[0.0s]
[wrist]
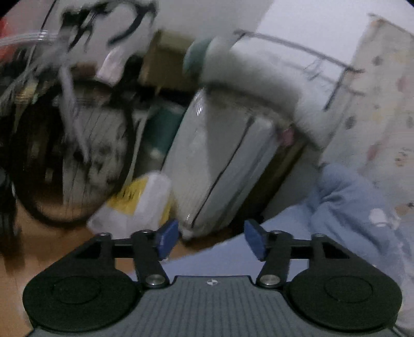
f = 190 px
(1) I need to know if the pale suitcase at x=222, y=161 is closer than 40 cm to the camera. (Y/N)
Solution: N
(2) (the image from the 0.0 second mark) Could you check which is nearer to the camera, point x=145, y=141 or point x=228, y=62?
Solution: point x=228, y=62
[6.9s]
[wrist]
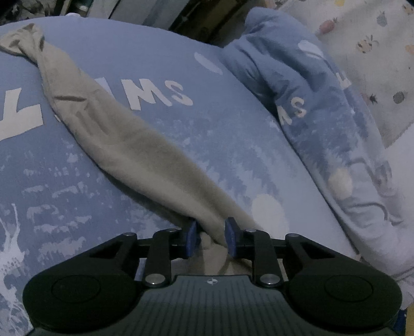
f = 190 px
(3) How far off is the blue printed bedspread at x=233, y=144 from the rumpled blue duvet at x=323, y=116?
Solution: 30.5 cm
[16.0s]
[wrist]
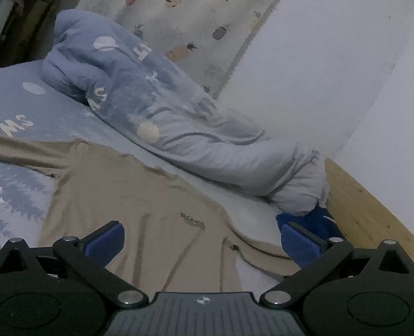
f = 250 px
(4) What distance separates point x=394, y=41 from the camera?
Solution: 128.3 cm
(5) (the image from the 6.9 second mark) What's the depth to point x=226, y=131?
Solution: 30.5 cm
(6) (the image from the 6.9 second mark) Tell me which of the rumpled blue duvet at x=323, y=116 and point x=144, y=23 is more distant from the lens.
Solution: point x=144, y=23
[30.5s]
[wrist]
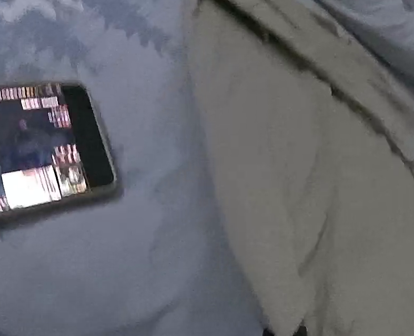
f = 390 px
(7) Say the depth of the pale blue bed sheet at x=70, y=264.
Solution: 18.2 cm
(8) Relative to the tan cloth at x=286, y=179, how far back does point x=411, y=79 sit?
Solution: 55.6 cm
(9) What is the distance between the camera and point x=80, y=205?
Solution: 19.8 cm
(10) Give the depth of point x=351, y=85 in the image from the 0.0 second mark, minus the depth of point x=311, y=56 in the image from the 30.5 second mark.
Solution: 51.7 cm
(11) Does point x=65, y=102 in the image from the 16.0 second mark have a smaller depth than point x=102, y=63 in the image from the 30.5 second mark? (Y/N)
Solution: N
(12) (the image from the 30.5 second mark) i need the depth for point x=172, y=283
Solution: 21.0 cm
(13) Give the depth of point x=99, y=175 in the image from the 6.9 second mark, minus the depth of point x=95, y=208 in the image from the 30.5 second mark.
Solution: -6.5 cm
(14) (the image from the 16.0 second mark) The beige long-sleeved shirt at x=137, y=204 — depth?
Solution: 57.3 cm
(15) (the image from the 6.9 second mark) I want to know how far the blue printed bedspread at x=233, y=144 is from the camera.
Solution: 29.5 cm
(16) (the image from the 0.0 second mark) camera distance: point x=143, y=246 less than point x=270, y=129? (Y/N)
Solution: Y
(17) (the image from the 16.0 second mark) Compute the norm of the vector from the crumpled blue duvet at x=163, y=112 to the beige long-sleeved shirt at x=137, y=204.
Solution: 41.8 cm
